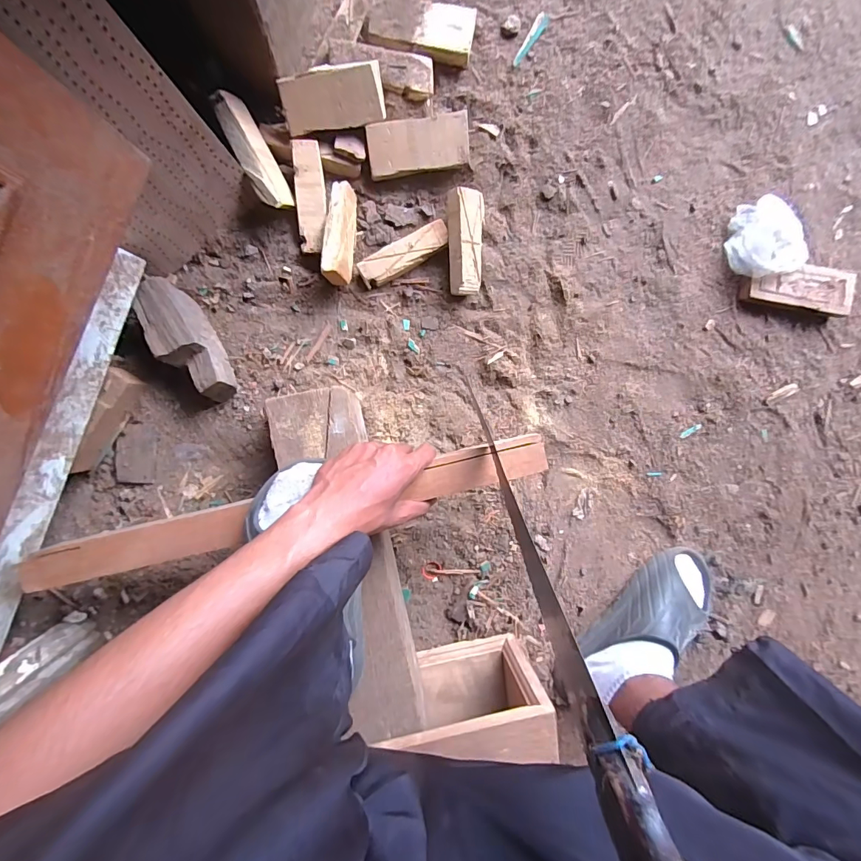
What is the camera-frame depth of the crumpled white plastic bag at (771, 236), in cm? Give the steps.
Opposite edges: (723, 243), (807, 243)
Actual span across the line of sight ≈ 11.9 cm
Apparent span = 807 - 723 = 84 px
Focal length ≈ 420 px
Depth = focal length · actual span / apparent span = 420 · 11.9 / 84 = 59.5 cm
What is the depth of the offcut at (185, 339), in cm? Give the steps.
Opposite edges: (145, 276), (220, 403)
Actual span across the line of sight ≈ 18.1 cm
Apparent span = √((220 - 145)² + (403 - 276)²) = 147 px
Depth = focal length · actual span / apparent span = 420 · 18.1 / 147 = 51.7 cm
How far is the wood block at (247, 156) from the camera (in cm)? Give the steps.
Opposite edges: (219, 90), (282, 209)
Actual span across the line of sight ≈ 15.7 cm
Apparent span = √((282 - 219)² + (209 - 90)²) = 135 px
Depth = focal length · actual span / apparent span = 420 · 15.7 / 135 = 48.8 cm
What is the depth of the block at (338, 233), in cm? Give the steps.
Opposite edges: (345, 180), (334, 286)
Actual span across the line of sight ≈ 13.5 cm
Apparent span = √((345 - 334)² + (286 - 180)²) = 107 px
Depth = focal length · actual span / apparent span = 420 · 13.5 / 107 = 53.0 cm
